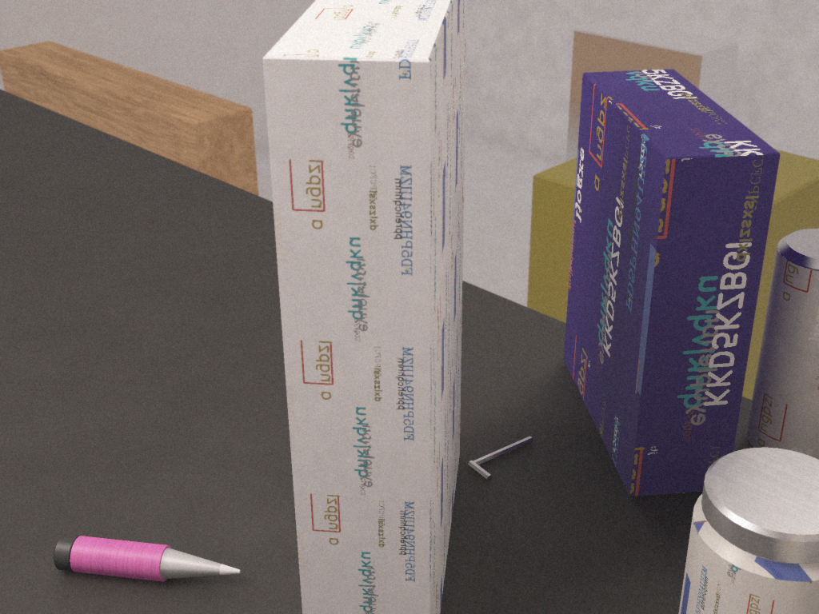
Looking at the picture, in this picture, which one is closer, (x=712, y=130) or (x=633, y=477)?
(x=712, y=130)

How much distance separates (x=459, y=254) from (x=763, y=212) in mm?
153

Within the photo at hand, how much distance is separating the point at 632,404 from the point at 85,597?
30.4cm

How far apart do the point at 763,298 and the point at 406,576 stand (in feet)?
4.591

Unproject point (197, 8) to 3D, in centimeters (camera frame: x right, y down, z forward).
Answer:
(-67.7, -95.6, 343.2)

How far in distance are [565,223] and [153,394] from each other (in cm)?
113.0

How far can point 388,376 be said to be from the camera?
1.329 feet

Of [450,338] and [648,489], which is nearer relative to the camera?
[450,338]

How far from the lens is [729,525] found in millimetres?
441

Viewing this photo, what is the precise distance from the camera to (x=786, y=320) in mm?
592

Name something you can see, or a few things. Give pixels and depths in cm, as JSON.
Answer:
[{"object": "hex key", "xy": [495, 455], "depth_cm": 63.9}]

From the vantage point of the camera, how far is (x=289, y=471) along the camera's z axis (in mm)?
632

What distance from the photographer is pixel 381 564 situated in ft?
1.469

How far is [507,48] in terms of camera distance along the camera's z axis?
370.1cm

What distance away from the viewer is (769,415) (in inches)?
24.44

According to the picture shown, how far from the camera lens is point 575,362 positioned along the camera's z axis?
0.711 meters

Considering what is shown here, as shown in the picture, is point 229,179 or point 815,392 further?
point 229,179

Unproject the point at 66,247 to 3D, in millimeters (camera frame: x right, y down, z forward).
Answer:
(-294, -51, 920)
